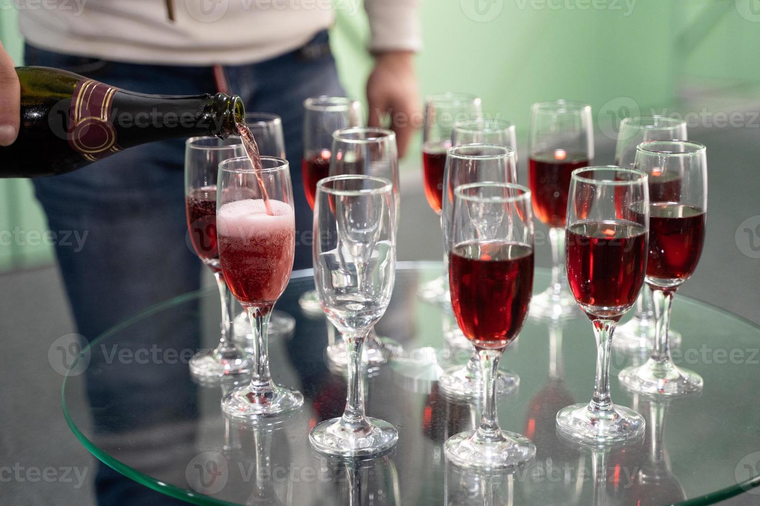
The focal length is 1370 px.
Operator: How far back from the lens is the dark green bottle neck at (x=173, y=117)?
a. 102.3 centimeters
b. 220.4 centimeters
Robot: a. 102.3 centimeters
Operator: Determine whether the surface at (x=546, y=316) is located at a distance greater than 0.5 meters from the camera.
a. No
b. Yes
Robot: b. Yes
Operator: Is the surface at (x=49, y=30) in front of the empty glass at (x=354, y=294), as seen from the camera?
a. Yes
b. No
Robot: b. No
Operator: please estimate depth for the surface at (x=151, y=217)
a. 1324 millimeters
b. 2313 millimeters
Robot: a. 1324 millimeters
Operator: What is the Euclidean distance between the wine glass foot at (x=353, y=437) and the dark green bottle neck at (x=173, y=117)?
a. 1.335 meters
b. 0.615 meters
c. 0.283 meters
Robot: c. 0.283 meters
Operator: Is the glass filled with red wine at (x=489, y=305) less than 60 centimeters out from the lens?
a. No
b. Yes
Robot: a. No
